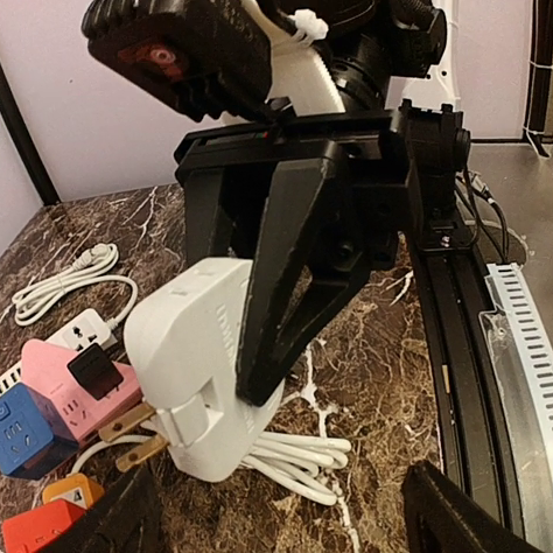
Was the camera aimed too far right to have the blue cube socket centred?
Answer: Yes.
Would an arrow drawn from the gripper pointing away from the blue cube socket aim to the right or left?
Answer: Right.
